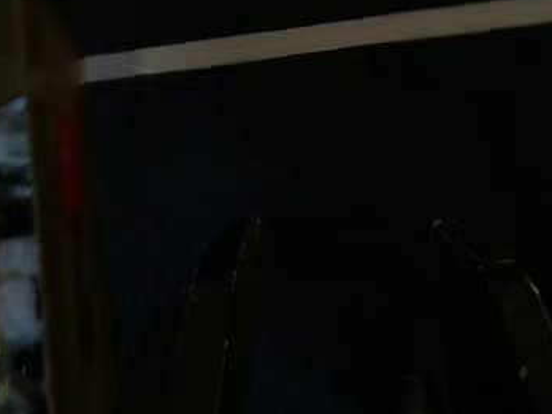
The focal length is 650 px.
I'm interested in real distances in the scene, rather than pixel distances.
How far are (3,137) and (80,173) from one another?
3.16 inches

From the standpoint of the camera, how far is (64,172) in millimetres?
589

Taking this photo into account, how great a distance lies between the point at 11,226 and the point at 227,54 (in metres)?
0.282

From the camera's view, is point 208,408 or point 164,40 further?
point 164,40

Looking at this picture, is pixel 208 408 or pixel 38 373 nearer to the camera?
pixel 208 408

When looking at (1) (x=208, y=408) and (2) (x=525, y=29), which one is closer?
(1) (x=208, y=408)

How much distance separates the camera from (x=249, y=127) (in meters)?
0.687

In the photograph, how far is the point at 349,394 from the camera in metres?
0.648

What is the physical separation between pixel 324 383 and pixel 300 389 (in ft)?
0.080

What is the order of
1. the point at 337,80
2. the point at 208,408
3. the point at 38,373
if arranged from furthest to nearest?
the point at 337,80, the point at 38,373, the point at 208,408

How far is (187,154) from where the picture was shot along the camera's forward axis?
26.90 inches

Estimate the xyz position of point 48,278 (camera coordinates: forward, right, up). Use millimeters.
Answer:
(510, -177, -55)

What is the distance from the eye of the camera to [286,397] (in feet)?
2.125

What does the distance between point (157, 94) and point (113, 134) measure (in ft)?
0.208

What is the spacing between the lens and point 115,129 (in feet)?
2.257

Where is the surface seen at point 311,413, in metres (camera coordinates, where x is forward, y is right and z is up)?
(0.646, 0.035, -0.201)

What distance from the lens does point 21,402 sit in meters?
0.576

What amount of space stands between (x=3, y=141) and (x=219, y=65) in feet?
0.770

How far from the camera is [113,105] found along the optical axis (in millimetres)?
692

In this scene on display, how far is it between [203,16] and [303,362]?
38.4 centimetres

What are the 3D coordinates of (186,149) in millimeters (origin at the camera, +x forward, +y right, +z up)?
(684, -95, 61)

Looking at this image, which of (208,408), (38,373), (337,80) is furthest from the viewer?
(337,80)

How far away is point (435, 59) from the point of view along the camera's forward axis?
0.695 meters
